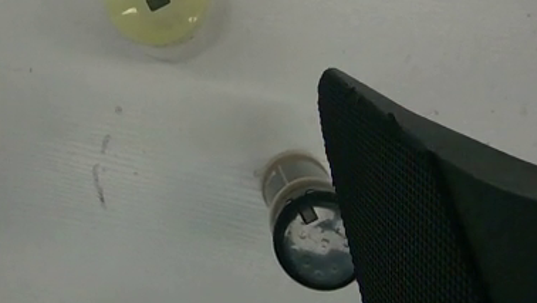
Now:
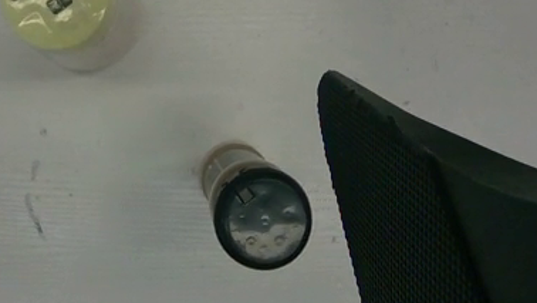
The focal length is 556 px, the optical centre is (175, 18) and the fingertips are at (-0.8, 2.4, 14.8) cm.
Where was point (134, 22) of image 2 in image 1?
[220, 19]
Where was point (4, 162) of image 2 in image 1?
[78, 132]
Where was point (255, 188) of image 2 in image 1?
[318, 210]
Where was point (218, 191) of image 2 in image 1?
[281, 204]
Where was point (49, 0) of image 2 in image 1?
out of view
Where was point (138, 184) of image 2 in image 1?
[201, 175]
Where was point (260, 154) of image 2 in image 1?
[325, 170]
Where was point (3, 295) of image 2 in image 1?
[61, 252]
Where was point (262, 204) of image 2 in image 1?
[323, 228]
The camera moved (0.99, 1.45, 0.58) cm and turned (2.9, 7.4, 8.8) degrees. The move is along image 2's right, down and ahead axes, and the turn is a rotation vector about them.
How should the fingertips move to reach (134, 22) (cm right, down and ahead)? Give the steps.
In image 1: (220, 19)
Lens distortion: small
Without the rotation = (220, 19) rotated by (-2.9, -7.4, -8.8) degrees = (150, 46)
Shift in y = 46 - 22 = 24 px
Pixels from centre = 46 - 18 = 28 px
Depth = (focal length * move down - pixels from centre * move ahead) / shift = (556 * 1.45 - 28 * 0.58) / 24 = (806.2 - 16.24) / 24 = 789.96 / 24 = 32.9 cm
Right of the camera = (x - centre x) * depth / focal length = (134 - 175) * 32.9 / 556 = -2.4 cm
Down from the camera = (y - centre y) * depth / focal length = (22 - 18) * 32.9 / 556 = 0.2 cm
Offset = (right, down, depth) - fingertips = (-2.4, 0.2, 32.9) - (-0.8, 2.4, 14.8) = (-1.6, -2.2, 18.1) cm
Is that point where the fingertips would close? no
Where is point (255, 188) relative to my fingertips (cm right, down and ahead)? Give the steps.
In image 1: (318, 210)
Lens distortion: small
Without the rotation = (318, 210) rotated by (-2.9, -7.4, -8.8) degrees = (275, 218)
Shift in y = 218 - 188 = 30 px
Pixels from centre = 218 - 18 = 200 px
Depth = (focal length * move down - pixels from centre * move ahead) / shift = (556 * 1.45 - 200 * 0.58) / 30 = (806.2 - 116) / 30 = 690.2 / 30 = 23.0 cm
Right of the camera = (x - centre x) * depth / focal length = (255 - 175) * 23.0 / 556 = 3.3 cm
Down from the camera = (y - centre y) * depth / focal length = (188 - 18) * 23.0 / 556 = 7.0 cm
Offset = (right, down, depth) - fingertips = (3.3, 7.0, 23.0) - (-0.8, 2.4, 14.8) = (4.1, 4.6, 8.2) cm
Is that point where the fingertips would close? no
